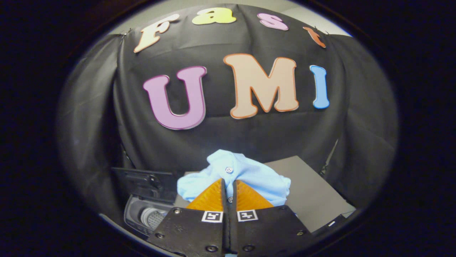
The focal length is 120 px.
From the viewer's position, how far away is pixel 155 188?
1.055 feet

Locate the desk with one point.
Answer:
(313, 192)

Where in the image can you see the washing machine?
[148, 214]

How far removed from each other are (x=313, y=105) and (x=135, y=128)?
39.71 inches

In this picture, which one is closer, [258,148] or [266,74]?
[266,74]

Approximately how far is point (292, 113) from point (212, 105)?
389 mm

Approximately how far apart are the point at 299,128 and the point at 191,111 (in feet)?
1.825

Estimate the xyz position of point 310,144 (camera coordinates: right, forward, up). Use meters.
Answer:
(0.510, 0.619, -0.084)

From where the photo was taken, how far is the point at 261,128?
0.532 m

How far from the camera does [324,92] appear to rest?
0.495 m

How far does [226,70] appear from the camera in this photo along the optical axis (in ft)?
1.350

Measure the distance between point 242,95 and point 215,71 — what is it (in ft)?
0.527

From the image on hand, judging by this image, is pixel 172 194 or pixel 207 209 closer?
pixel 207 209

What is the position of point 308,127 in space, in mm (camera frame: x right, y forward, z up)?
(448, 571, 37)

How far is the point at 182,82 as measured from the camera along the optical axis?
1.368ft

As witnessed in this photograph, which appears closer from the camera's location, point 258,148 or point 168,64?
point 168,64

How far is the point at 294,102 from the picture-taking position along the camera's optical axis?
497 mm

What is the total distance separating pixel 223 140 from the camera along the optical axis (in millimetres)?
534

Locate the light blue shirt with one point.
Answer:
[246, 174]

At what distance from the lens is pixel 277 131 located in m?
0.550
